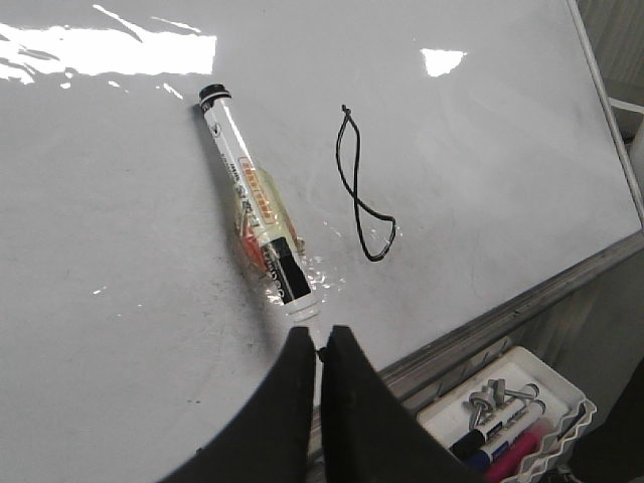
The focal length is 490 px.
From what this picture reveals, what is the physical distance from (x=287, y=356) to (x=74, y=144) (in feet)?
0.50

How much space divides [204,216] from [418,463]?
0.18m

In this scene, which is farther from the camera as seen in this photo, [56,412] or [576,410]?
[576,410]

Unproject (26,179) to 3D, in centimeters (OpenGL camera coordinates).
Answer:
(-11.1, 1.6, -18.8)

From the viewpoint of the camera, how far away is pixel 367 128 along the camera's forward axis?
0.32 m

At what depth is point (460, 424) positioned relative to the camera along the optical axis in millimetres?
488

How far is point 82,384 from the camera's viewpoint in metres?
0.19

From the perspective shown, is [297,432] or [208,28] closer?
[297,432]

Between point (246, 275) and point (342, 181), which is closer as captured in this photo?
point (246, 275)

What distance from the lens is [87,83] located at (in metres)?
0.21

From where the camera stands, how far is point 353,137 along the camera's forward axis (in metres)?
0.31

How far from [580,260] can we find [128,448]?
0.42 m

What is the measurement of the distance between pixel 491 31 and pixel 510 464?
388mm

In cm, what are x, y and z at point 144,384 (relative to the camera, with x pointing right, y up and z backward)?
(-7.1, -6.5, -20.0)

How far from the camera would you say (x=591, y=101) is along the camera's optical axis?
0.57 m

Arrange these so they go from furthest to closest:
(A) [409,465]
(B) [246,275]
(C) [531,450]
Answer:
(C) [531,450], (B) [246,275], (A) [409,465]

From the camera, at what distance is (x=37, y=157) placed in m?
0.19

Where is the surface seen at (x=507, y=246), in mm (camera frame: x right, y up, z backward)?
(146, -19, -394)

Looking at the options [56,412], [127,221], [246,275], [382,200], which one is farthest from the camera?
[382,200]

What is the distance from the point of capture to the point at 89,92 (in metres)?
0.21

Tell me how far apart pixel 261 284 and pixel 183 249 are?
43 mm

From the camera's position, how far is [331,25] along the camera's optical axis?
0.31 meters

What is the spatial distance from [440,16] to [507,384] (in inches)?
15.35
